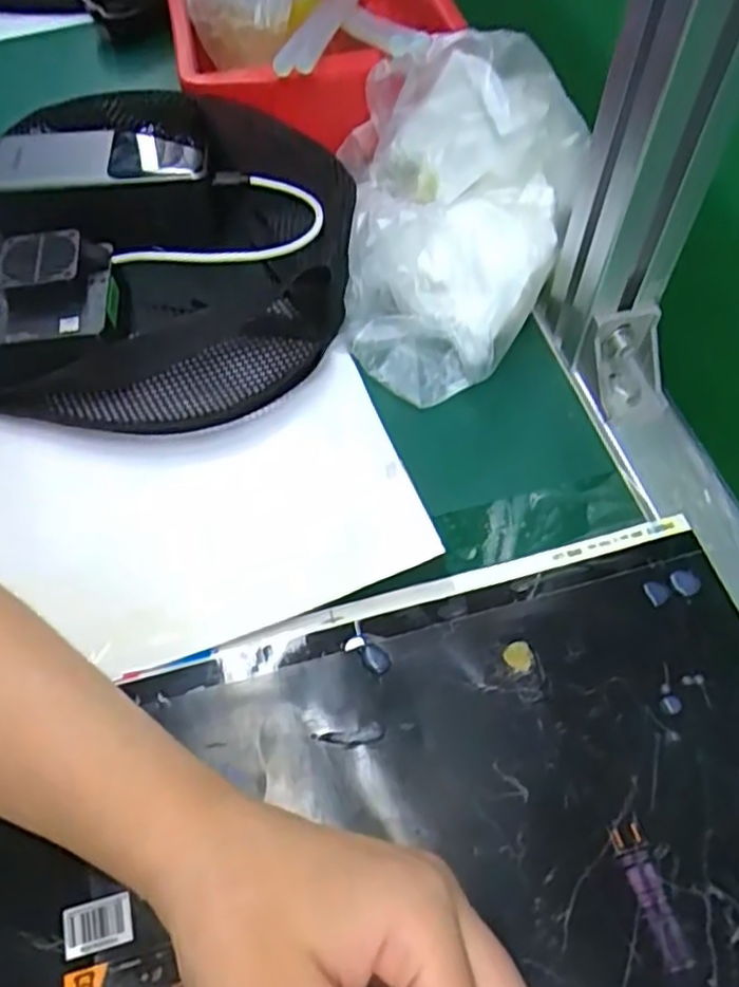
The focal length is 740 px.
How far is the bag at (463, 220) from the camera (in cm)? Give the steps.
Edges: (507, 30), (393, 394)
Real span ≈ 20.5 cm
Span in pixels = sqrt((507 - 393)^2 + (394 - 30)^2) = 381 px
Depth = focal length * real span / span in pixels = 740 * 20.5 / 381 = 39.8 cm
